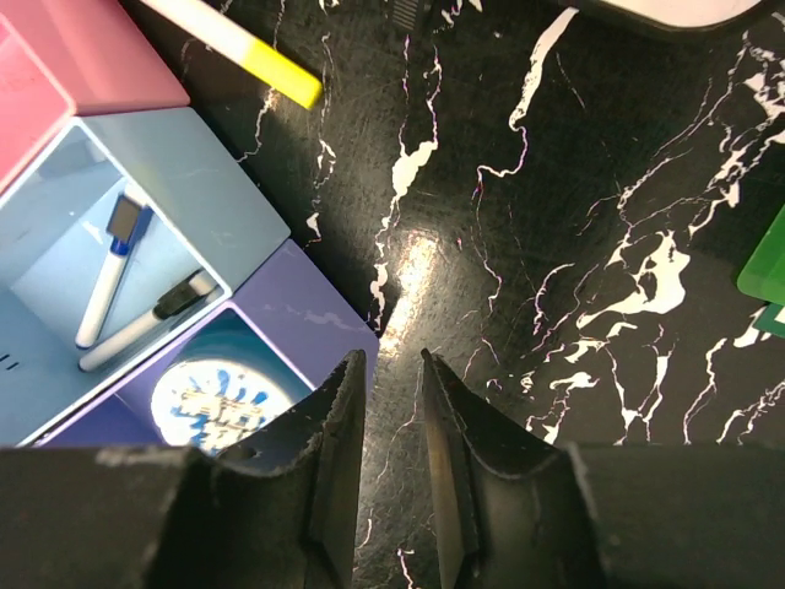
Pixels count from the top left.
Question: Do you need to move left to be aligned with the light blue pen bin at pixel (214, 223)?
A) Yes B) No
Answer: A)

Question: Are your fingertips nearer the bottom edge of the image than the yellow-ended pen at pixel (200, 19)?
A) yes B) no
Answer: A)

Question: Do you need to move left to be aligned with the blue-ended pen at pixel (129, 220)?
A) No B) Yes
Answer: B)

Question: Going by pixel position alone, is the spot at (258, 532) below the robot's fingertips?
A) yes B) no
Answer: A)

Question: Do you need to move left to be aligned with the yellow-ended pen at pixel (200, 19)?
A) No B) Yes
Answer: B)

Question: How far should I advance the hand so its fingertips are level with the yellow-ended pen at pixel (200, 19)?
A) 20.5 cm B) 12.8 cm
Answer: B)

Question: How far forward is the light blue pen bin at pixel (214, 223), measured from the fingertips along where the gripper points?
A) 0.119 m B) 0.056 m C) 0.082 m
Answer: B)

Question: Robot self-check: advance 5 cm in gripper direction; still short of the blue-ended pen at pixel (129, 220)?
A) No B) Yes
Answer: B)

